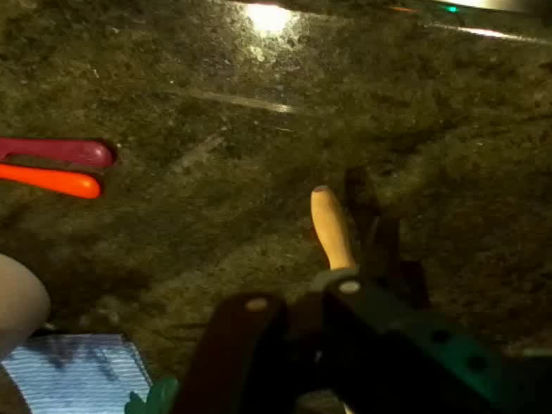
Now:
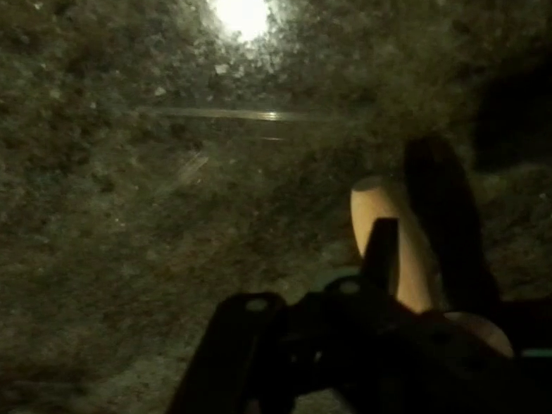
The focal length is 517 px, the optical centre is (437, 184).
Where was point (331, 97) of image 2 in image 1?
[309, 142]
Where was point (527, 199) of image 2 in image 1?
[406, 206]
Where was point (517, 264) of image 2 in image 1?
[401, 240]
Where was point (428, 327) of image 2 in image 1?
on the gripper
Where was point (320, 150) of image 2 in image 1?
[302, 167]
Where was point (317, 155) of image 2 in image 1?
[300, 169]
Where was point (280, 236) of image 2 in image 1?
[276, 210]
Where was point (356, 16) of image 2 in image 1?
[325, 107]
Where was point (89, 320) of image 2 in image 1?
[162, 244]
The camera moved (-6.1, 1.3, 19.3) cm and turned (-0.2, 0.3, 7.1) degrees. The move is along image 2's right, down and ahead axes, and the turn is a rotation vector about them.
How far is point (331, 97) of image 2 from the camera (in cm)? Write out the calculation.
In image 1: (309, 142)
Lens distortion: small
With the camera's turn undone = (309, 142) rotated by (0.2, -0.3, -7.1) degrees = (302, 156)
Parallax in y = 156 - 97 = 59 px
Pixels from centre = 156 - 184 = -28 px
Depth = (focal length * move down - pixels from centre * move ahead) / parallax = (517 * 1.3 - (-28) * 19.3) / 59 = (672.1 - (-540.4)) / 59 = 1212.5 / 59 = 20.6 cm
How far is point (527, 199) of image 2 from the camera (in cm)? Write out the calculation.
In image 1: (406, 206)
Lens distortion: small
With the camera's turn undone = (406, 206) rotated by (0.2, -0.3, -7.1) degrees = (406, 208)
Parallax in x = 406 - 527 = -121 px
Pixels from centre = 406 - 437 = -31 px
Depth = (focal length * move right - pixels from centre * move ahead) / parallax = (517 * (-6.1) - (-31) * 19.3) / (-121) = (-3153.7 - (-598.3)) / (-121) = -2555.4 / (-121) = 21.1 cm
